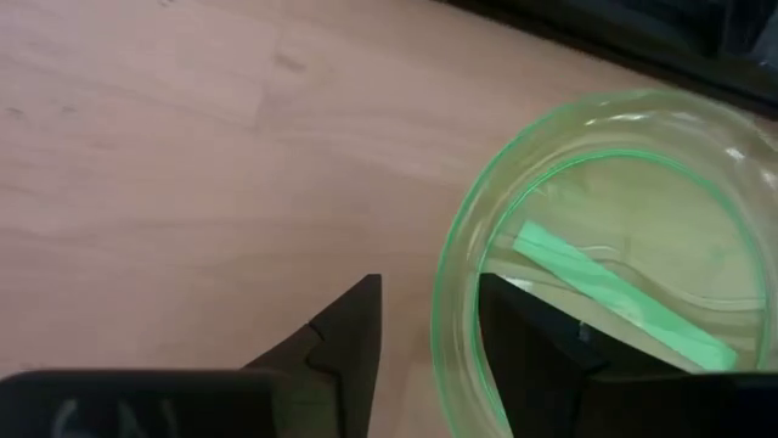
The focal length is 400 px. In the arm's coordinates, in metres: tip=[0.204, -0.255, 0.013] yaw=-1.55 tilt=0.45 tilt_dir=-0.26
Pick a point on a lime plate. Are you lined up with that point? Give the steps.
Lime plate: at (608, 257)
Where the gripper would land: (416, 282)
Error right in the picture ≈ 0.066 m
Error up in the picture ≈ 0.008 m
Picture right, in the arm's axes = (cos(yaw), sin(yaw)) = (cos(-1.55), sin(-1.55)) = (0.021, -1.000)
Picture up, in the arm's axes = (-sin(yaw), cos(yaw)) = (1.000, 0.021)
Move = error right · picture right + error up · picture up = 0.066 · (0.021, -1.000) + 0.008 · (1.000, 0.021) = (0.009, -0.066) m
New position = tip + move = (0.204, -0.255) + (0.009, -0.066) = (0.213, -0.321) m
Length of the move = √(0.009² + (-0.066)²) = 0.067 m
Lined up (within 0.02 m)? 0.067 ≥ 0.02, so no
